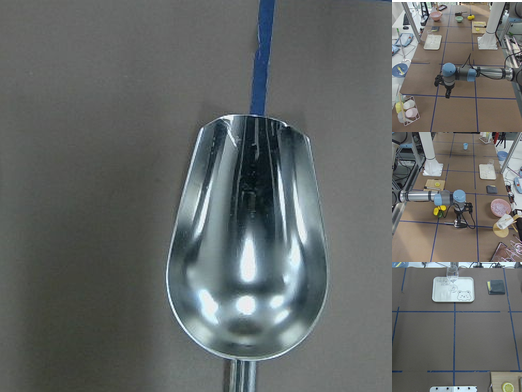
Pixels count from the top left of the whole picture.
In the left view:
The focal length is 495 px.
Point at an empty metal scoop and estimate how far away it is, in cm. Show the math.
Location: (249, 253)
Edges: (170, 258), (325, 258)
Size in pixels = 325 − 170 = 155 px
True size ≈ 9.8 cm
Distance = focal length × true size ÷ size in pixels = 495 × 9.8 ÷ 155 = 31.3 cm
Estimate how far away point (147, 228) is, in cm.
33.2
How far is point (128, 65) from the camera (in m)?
0.331
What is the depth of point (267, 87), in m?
0.333
